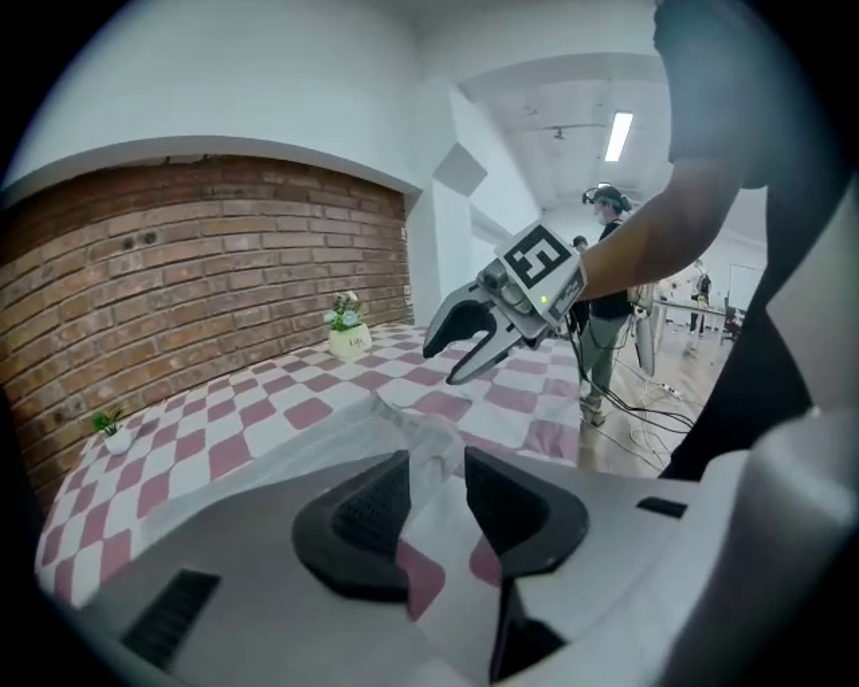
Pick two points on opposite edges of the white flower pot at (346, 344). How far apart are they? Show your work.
Physical size ≈ 12.0 cm
Edge pixels: (329, 347), (369, 338)
Size in pixels = √((369 - 329)² + (347 - 338)²) = 41 px
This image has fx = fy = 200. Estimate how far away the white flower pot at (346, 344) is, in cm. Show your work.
Distance from the camera = focal length · physical size / size in pixels = 200 · 12.0 / 41 = 58.5 cm
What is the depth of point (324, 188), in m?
0.615
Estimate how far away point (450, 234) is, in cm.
102.3
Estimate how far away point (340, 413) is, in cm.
29.2
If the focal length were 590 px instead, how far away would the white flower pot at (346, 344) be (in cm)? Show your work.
Distance from the camera = focal length · physical size / size in pixels = 590 · 12.0 / 41 = 172.7 cm
